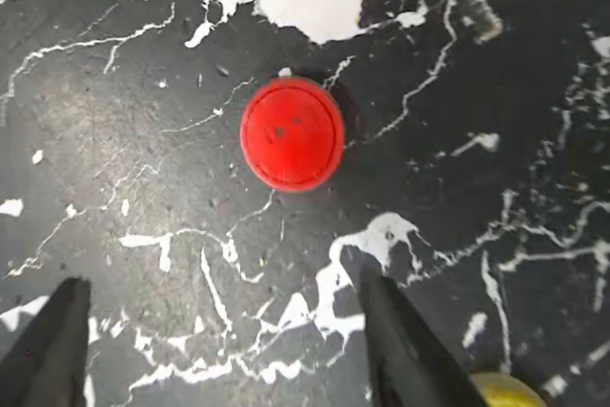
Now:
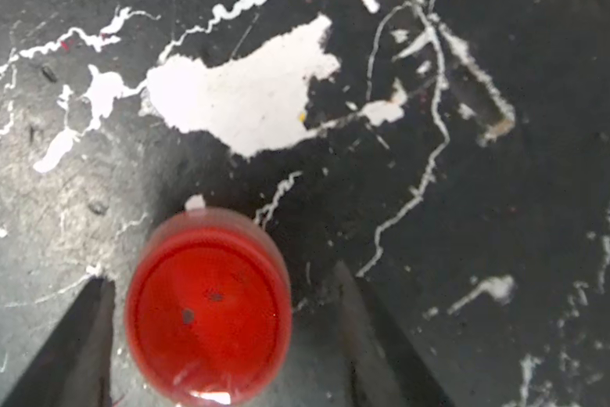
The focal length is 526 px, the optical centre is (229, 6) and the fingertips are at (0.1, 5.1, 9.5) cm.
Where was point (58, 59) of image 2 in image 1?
out of view
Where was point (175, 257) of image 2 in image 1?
[271, 100]
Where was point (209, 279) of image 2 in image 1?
[292, 115]
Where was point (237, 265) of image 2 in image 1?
[309, 108]
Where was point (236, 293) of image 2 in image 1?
[309, 125]
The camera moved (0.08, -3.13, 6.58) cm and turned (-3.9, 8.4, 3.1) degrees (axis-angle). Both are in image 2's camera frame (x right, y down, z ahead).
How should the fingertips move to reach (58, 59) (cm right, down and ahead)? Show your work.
Match in image 1: out of view, so can't triangulate
Estimated depth ≈ 11.5 cm
Right of the camera = (x − centre x) × depth ÷ focal length = (58 − 229) × 11.5 ÷ 526 = -3.7 cm
Down from the camera = (y − centre y) × depth ÷ focal length = (59 − 6) × 11.5 ÷ 526 = 1.2 cm
From the fingertips = (right, down, depth) − fingertips = (-3.7, 1.2, 11.5) − (0.1, 5.1, 9.5) = (-3.8, -3.9, 2.0) cm
Would the fingertips close on that exact spot? no
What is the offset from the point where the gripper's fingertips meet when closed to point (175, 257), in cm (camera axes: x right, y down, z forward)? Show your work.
Match in image 1: (271, 100)
Lens distortion: small
Without the rotation = (271, 100) rotated by (3.9, -8.4, -3.1) degrees = (198, 63)
Parallax in y = 63 − 257 = -194 px
Pixels from centre = 63 − 6 = 57 px
Depth = (focal length × move down − pixels from centre × move ahead) ÷ parallax = (526 × (-3.13) − 57 × 6.58) ÷ (-194) = (-1646.38 − 375.06) ÷ (-194) = -2021.44 ÷ (-194) = 10.4 cm
Right of the camera ≈ -1.1 cm
Down from the camera ≈ 4.6 cm
From the fingertips = (right, down, depth) − fingertips = (-1.1, 4.6, 10.4) − (0.1, 5.1, 9.5) = (-1.2, -0.5, 0.9) cm
Would the fingertips close on that exact spot? maybe
